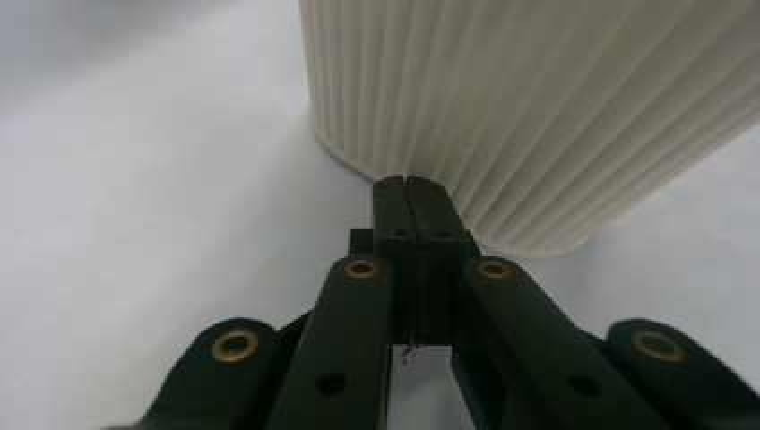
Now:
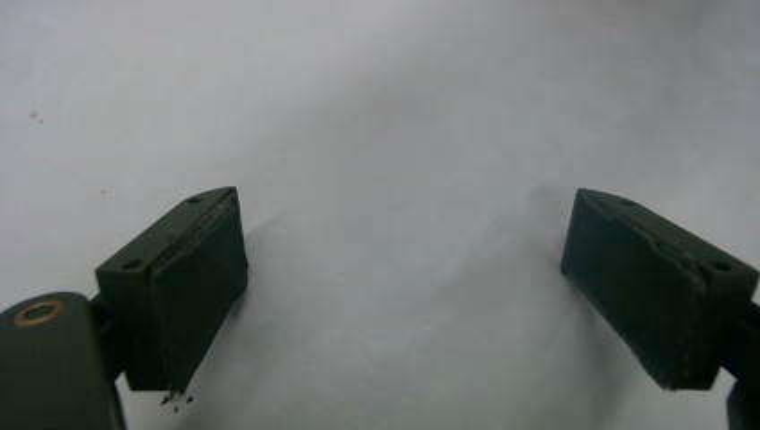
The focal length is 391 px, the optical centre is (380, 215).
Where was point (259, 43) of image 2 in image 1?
[130, 218]
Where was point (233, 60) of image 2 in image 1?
[98, 246]
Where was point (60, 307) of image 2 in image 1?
on the gripper
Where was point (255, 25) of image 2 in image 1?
[124, 192]
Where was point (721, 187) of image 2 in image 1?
hidden
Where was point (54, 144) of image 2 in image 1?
out of view
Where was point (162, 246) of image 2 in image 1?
on the gripper
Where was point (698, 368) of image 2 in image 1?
on the gripper
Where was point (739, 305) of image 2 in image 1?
on the gripper
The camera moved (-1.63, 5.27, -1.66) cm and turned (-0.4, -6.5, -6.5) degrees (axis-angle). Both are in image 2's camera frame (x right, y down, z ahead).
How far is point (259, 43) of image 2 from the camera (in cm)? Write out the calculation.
Match in image 1: (130, 218)
Lens distortion: small
With the camera's turn undone = (130, 218) rotated by (0.4, 6.5, 6.5) degrees = (190, 191)
Parallax in y = 191 - 43 = 148 px
Pixels from centre = 191 - 215 = -24 px
Depth = (focal length * move down - pixels from centre * move ahead) / parallax = (391 * 5.27 - (-24) * (-1.66)) / 148 = (2060.57 - 39.84) / 148 = 2020.73 / 148 = 13.7 cm
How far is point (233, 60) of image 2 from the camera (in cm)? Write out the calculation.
Match in image 1: (98, 246)
Lens distortion: small
With the camera's turn undone = (98, 246) rotated by (0.4, 6.5, 6.5) degrees = (159, 214)
Parallax in y = 214 - 60 = 154 px
Pixels from centre = 214 - 215 = -1 px
Depth = (focal length * move down - pixels from centre * move ahead) / parallax = (391 * 5.27 - (-1) * (-1.66)) / 154 = (2060.57 - 1.66) / 154 = 2058.91 / 154 = 13.4 cm
